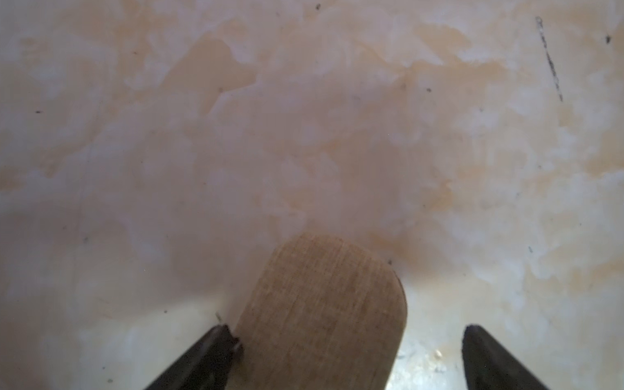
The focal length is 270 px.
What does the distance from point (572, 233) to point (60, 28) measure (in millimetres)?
255

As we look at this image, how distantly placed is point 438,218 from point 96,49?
17.0cm

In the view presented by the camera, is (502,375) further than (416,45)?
No

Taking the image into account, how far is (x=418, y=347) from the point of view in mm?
130

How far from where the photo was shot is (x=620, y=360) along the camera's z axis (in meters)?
0.128

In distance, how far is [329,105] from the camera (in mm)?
128

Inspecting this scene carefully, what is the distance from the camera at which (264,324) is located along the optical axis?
10.1 cm

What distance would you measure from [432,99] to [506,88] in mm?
39

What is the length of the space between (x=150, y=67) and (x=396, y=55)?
0.367 feet

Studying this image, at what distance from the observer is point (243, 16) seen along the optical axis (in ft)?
0.418

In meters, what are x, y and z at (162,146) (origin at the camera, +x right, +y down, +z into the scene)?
(-0.065, -0.021, 0.130)

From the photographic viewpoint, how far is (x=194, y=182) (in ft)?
0.427

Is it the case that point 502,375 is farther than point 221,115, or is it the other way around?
point 221,115

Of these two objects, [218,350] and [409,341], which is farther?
[409,341]

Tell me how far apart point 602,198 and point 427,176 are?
0.095 m

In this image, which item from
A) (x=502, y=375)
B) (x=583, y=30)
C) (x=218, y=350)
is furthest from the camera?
(x=583, y=30)

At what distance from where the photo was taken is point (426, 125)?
12.7 cm

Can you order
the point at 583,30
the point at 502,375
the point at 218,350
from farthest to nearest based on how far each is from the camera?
the point at 583,30 > the point at 218,350 > the point at 502,375

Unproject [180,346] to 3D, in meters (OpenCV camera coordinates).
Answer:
(-0.057, 0.063, 0.133)

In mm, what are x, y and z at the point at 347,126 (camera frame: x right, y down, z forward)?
(18, -30, 128)

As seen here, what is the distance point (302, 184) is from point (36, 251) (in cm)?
11.6

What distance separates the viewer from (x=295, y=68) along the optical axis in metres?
0.127

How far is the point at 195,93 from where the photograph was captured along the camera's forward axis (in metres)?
0.129
